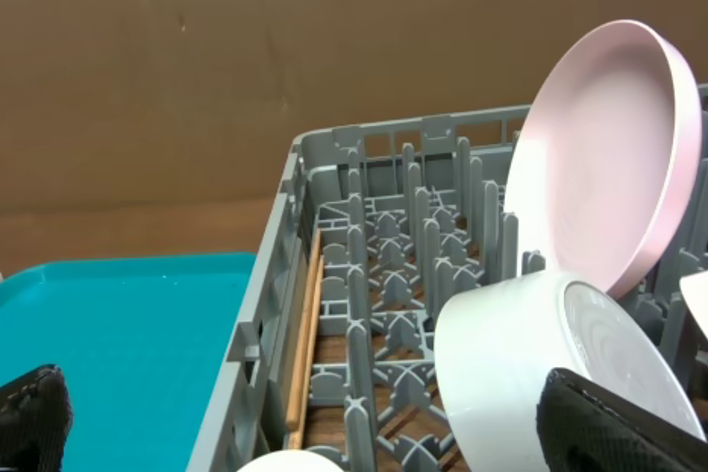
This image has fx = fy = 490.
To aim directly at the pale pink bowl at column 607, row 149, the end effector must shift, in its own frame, down.
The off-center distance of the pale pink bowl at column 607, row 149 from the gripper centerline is 0.193 meters to the right.
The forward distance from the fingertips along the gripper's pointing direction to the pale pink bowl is 0.231 meters.
